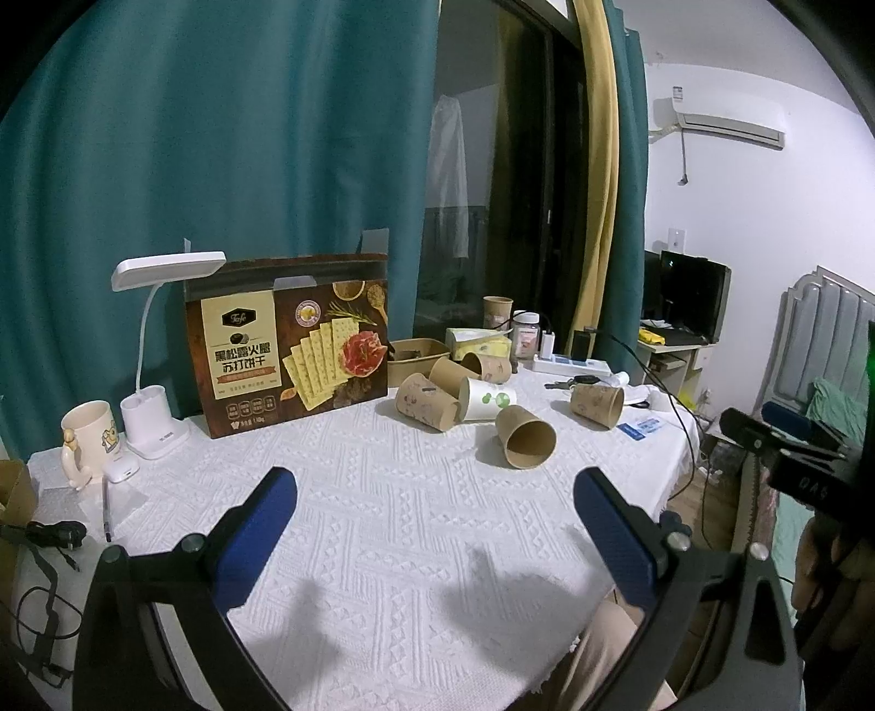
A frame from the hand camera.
**After releasing the brown paper cup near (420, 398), which way in the camera image should the wrist move to get to the white lamp, left or right?**
left

**If the brown paper cup rolls and bumps the white lamp, does the white lamp get pushed left or right as the camera sees it?**
left

